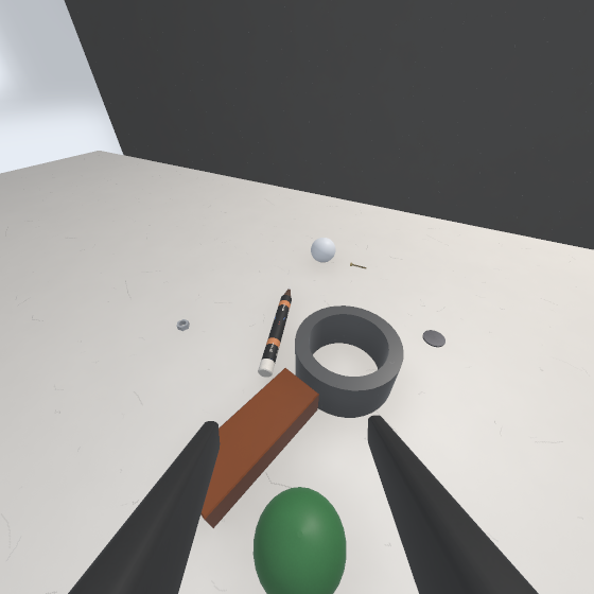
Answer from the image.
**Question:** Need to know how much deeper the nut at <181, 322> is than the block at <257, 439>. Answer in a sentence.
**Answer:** The nut at <181, 322> sits 5.2 in further back.

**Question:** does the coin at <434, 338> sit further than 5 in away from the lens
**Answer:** yes

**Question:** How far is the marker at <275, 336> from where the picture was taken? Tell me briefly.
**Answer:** 12.3 in, roughly.

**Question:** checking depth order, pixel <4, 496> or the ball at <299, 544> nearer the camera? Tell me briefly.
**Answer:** Should be the ball at <299, 544>.

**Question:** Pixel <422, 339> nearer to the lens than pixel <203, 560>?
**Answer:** no

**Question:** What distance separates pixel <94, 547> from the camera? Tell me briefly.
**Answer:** Roughly 7.5 in from the viewpoint.

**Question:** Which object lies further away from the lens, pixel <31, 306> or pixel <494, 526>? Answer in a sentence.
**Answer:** Pixel <31, 306> is further.

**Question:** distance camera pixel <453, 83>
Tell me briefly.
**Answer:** 20.0 in or so.

